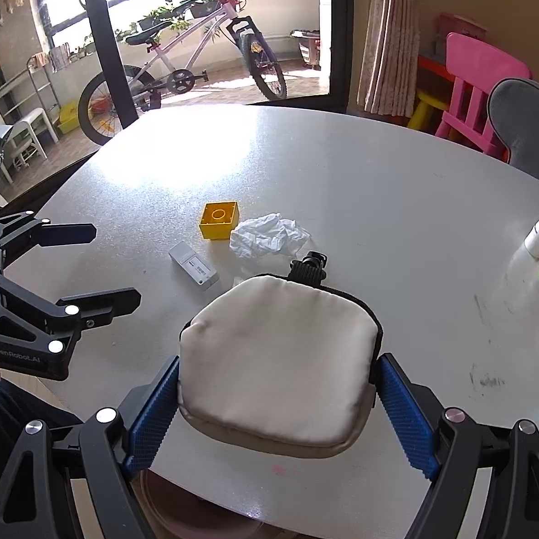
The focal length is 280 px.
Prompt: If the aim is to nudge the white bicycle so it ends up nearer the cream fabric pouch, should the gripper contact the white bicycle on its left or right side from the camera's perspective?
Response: left

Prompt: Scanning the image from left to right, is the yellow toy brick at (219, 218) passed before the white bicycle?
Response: no

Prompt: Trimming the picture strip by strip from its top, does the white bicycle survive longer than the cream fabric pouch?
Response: no

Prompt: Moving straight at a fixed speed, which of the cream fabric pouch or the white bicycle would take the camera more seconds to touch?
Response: the white bicycle

